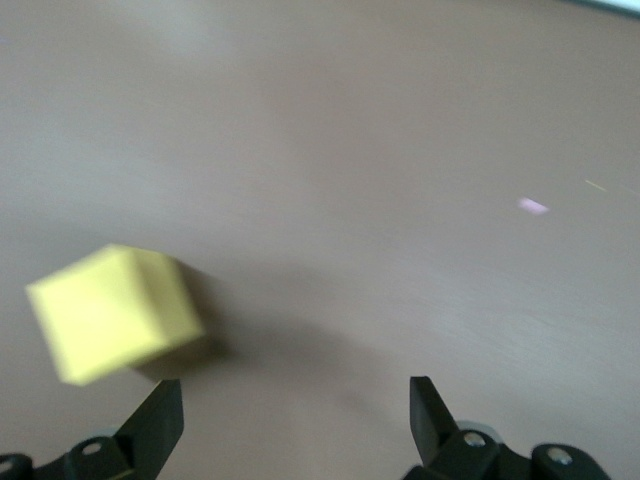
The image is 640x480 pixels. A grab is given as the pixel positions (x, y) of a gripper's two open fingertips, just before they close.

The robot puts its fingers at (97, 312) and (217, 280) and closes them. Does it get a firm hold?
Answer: No

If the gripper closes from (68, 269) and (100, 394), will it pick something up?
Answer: Yes

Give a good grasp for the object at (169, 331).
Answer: [[102, 252], [152, 378]]

